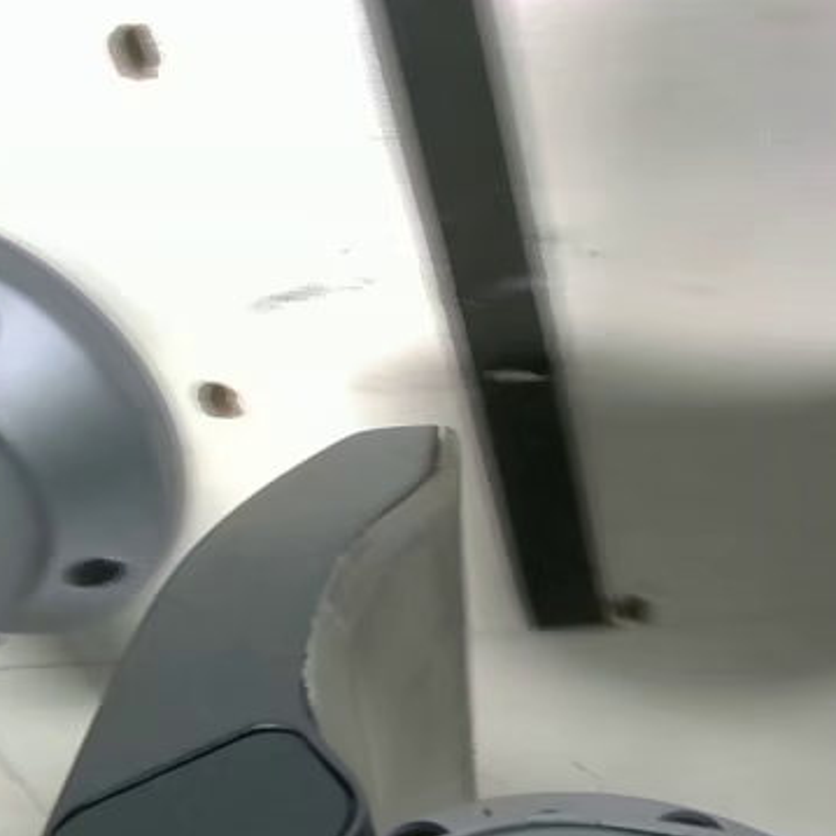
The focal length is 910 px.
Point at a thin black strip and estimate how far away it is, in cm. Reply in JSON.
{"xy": [434, 54], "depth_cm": 14.6}
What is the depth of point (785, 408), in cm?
17.6
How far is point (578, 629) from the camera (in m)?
0.218
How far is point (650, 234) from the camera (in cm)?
15.9
